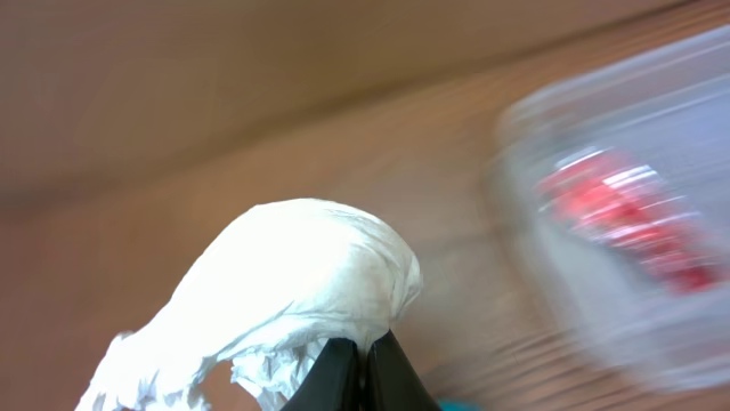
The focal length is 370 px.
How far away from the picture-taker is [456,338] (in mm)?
306

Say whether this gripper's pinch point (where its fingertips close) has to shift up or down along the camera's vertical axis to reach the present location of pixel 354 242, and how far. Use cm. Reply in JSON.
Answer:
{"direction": "up", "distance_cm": 2.5}

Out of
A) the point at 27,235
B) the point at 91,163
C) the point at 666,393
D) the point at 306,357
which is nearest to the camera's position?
the point at 306,357

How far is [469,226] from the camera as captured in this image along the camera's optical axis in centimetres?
33.4

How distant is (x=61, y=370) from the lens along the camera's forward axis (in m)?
0.350

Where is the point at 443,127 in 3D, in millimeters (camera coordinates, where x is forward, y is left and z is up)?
(370, -81, 76)

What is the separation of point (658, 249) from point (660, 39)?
9.12 inches

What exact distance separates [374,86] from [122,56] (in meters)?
0.209

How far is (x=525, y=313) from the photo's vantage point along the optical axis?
303mm

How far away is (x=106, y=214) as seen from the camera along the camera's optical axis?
1.306ft

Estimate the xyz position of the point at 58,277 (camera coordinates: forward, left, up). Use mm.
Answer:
(383, 317, -77)

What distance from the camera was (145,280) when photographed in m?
0.366

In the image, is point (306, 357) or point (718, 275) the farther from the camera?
point (718, 275)

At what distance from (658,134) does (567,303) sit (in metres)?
0.178

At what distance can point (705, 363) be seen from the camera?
0.895 ft

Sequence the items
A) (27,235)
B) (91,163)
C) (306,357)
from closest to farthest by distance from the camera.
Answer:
1. (306,357)
2. (91,163)
3. (27,235)

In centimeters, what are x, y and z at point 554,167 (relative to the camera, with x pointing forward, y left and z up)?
(33.1, -17.4, 3.3)

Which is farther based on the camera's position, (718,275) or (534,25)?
(534,25)

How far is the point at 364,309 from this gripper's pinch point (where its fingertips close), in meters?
0.011

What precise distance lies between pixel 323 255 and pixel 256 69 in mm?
254

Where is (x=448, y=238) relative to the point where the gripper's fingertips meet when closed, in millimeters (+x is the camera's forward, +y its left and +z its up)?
(239, -79, 4)

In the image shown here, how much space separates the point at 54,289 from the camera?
37.9cm

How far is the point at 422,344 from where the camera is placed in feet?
1.011

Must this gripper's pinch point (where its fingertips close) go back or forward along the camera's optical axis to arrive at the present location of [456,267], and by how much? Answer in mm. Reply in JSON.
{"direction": "forward", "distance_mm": 229}

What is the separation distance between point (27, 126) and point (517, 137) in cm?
42.1

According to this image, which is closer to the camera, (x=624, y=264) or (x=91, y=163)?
(x=624, y=264)

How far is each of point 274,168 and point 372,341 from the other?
0.325 meters
